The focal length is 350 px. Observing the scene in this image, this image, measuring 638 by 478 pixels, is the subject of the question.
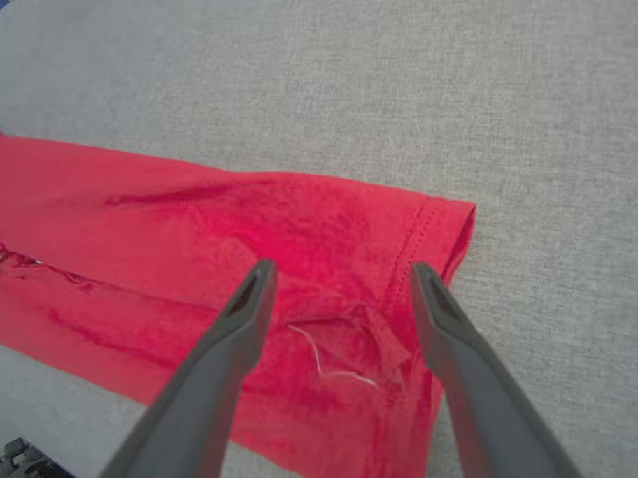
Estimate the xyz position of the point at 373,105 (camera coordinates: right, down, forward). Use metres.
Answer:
(0.030, -0.072, 0.186)

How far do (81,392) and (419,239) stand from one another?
0.222 m

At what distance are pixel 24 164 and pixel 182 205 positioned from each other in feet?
0.503

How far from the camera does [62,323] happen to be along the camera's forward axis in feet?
0.719

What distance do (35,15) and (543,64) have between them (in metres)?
0.517

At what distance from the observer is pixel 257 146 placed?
0.204 meters

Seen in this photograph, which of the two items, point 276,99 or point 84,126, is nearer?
point 276,99

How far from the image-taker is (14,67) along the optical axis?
13.95 inches

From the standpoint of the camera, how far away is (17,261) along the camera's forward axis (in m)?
0.243

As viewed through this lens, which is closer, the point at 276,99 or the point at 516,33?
the point at 516,33

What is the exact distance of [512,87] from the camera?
16.4 centimetres

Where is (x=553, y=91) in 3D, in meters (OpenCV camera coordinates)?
(0.110, -0.069, 0.157)

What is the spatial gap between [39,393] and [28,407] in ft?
0.054

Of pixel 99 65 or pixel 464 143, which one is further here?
pixel 99 65

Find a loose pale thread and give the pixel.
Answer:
(320, 368)

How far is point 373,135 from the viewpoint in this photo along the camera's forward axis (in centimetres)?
18.0

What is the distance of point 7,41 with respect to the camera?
388 millimetres

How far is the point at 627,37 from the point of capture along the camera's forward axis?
15.4cm
